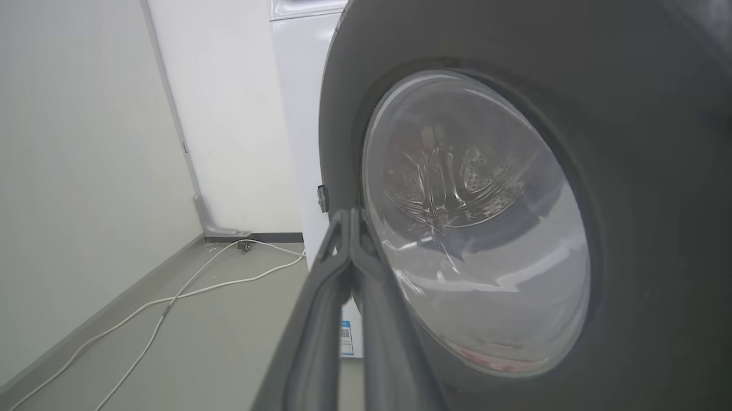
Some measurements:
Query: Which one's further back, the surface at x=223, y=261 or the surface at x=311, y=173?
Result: the surface at x=223, y=261
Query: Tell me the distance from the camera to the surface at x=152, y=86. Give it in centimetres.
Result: 98 cm
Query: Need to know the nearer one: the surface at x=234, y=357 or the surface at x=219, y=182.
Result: the surface at x=234, y=357
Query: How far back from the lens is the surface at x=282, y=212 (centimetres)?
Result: 122 cm
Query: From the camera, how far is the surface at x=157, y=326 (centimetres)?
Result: 85 cm
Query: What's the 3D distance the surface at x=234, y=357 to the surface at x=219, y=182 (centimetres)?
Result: 73 cm
